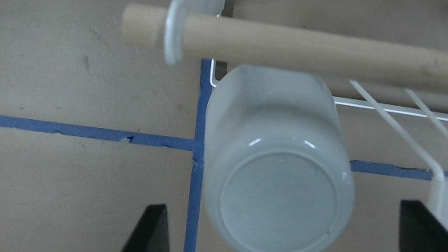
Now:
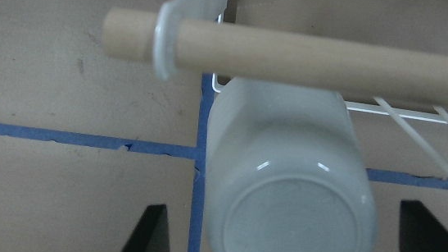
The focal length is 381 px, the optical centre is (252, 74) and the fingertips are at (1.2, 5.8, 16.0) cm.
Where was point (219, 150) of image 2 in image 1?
[216, 132]
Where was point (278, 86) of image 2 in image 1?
[268, 74]
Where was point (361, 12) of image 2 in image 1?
[349, 13]
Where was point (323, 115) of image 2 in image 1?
[310, 101]
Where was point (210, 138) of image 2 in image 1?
[209, 124]
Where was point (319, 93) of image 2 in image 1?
[305, 81]
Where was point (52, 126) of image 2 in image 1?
[57, 119]
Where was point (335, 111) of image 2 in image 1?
[320, 98]
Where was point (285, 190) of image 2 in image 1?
[275, 163]
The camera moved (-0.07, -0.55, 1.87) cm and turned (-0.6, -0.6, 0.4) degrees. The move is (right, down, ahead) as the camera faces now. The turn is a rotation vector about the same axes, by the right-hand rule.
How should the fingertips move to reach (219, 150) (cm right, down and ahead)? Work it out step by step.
In image 1: (216, 132)
Lens distortion: small
Corrected for the turn = (216, 132) rotated by (0.6, 0.6, -0.4) degrees = (220, 128)
Shift in y = 128 − 150 = -22 px
Pixels from centre = 128 − 74 = 54 px
Depth = (focal length × move down − pixels from centre × move ahead) / shift = (381 × (-0.55) − 54 × 1.87) / (-22) = (-209.55 − 100.98) / (-22) = -310.53 / (-22) = 14.1 cm
Right of the camera = (x − centre x) × depth / focal length = (219 − 252) × 14.1 / 381 = -1.2 cm
Down from the camera = (y − centre y) × depth / focal length = (150 − 74) × 14.1 / 381 = 2.8 cm
Offset = (right, down, depth) − fingertips = (-1.2, 2.8, 14.1) − (1.2, 5.8, 16.0) = (-2.4, -3.0, -1.9) cm
Between the fingers? no
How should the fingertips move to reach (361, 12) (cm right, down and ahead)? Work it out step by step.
In image 1: (349, 13)
Lens distortion: small
Corrected for the turn = (349, 13) rotated by (0.6, 0.6, -0.4) degrees = (353, 8)
Shift in x = 353 − 361 = -8 px, too small to triangulate
Depth ≈ 26.2 cm
Right of the camera = (x − centre x) × depth / focal length = (361 − 252) × 26.2 / 381 = 7.5 cm
Down from the camera = (y − centre y) × depth / focal length = (12 − 74) × 26.2 / 381 = -4.3 cm
Offset = (right, down, depth) − fingertips = (7.5, -4.3, 26.2) − (1.2, 5.8, 16.0) = (6.3, -10.1, 10.2) cm
Between the fingers? no
